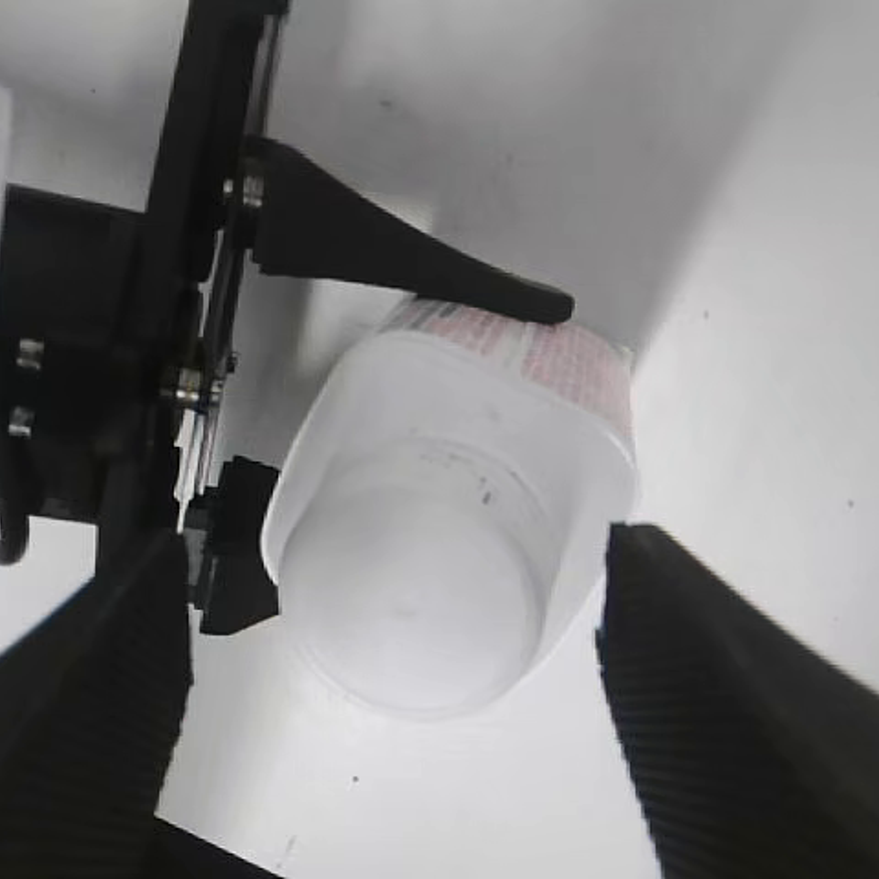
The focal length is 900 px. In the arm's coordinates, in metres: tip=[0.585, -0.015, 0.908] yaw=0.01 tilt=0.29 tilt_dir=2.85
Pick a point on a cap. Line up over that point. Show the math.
Cap: pixel (412, 596)
Going straight down, the gripper lands at: (398, 594)
Offset right in the image ≈ 0.002 m
Offset up in the image ≈ 0.000 m
Image right, in the arm's axes = (cos(yaw), sin(yaw)) = (cos(0.01), sin(0.01)) = (1.000, 0.010)
Image up, in the arm's axes = (-sin(yaw), cos(yaw)) = (-0.010, 1.000)
Move = offset right · image right + offset up · image up = 0.002 · (1.000, 0.010) + 0.000 · (-0.010, 1.000) = (0.002, 0.000) m
Goal = tip + move = (0.585, -0.015) + (0.002, 0.000) = (0.587, -0.015) m
Distance to move = √(0.002² + 0.000²) = 0.002 m
Lined up to begin with (within 0.02 m)? 0.002 < 0.02, so yes
